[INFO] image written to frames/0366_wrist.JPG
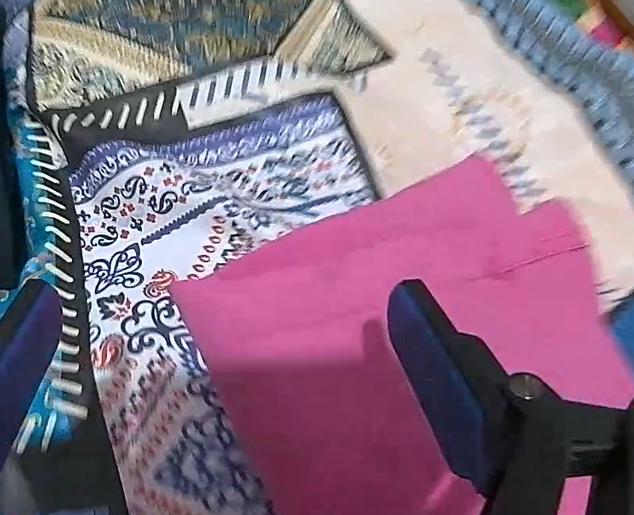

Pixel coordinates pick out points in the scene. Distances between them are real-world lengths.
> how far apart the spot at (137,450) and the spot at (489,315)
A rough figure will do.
15cm
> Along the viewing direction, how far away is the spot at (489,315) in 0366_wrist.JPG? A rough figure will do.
19cm
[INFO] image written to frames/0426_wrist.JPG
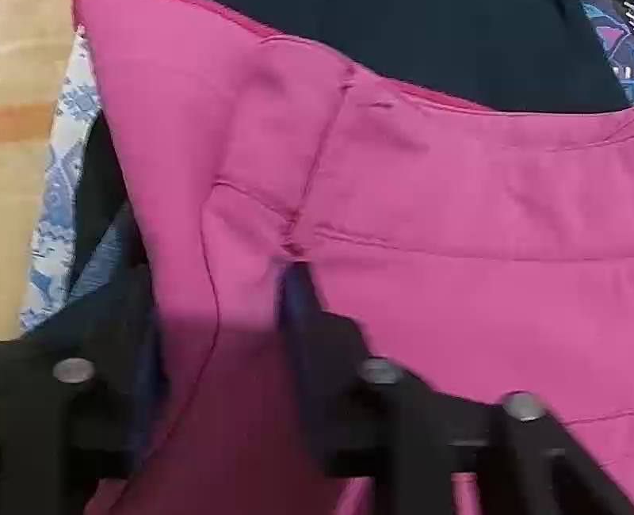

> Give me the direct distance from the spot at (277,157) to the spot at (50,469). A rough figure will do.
9cm
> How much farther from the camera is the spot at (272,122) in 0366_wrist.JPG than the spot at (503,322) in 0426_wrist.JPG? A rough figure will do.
13cm
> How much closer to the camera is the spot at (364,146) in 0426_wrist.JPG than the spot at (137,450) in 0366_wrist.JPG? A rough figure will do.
4cm
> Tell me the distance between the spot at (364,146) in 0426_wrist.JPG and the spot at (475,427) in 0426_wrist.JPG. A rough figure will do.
8cm
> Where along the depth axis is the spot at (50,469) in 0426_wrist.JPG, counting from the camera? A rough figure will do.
6cm
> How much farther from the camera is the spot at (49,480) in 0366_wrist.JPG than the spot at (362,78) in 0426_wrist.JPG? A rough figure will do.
2cm
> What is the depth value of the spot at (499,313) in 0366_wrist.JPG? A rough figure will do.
19cm
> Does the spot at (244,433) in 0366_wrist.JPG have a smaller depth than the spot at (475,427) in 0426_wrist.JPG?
no
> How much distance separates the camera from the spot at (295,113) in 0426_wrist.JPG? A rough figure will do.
12cm
